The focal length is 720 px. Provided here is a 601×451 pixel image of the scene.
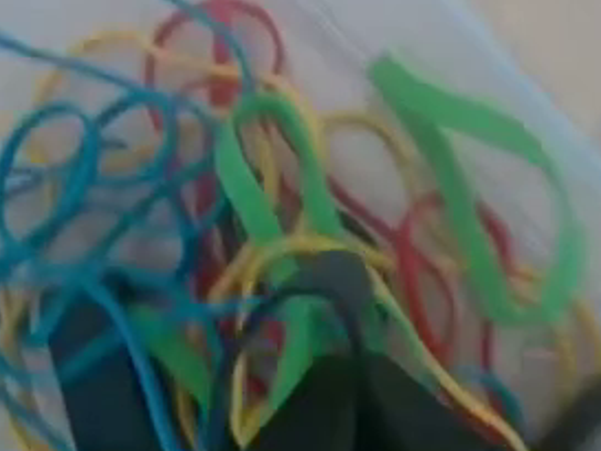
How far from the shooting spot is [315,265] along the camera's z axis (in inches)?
5.58

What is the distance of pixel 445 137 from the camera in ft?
0.56

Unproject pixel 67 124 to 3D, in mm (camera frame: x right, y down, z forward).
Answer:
(-59, -25, 180)

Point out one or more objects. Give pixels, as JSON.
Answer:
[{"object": "rubber bands", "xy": [232, 278]}]

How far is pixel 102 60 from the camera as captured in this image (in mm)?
184

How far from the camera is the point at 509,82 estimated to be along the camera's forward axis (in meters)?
0.17

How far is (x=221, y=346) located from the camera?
0.15 metres

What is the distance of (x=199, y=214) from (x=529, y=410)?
0.291 feet

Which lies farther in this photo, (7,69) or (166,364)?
(7,69)

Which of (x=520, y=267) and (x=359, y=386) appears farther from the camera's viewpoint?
(x=520, y=267)

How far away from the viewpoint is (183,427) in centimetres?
14.9

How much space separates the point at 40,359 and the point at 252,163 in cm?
6.7

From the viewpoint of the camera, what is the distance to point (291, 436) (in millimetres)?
74

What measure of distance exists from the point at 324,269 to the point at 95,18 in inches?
3.73

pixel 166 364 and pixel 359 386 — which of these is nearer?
pixel 359 386

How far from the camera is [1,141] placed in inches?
7.33

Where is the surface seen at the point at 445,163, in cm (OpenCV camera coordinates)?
(3.4, -1.4, 17.1)

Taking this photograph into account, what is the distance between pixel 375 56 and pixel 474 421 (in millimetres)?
88
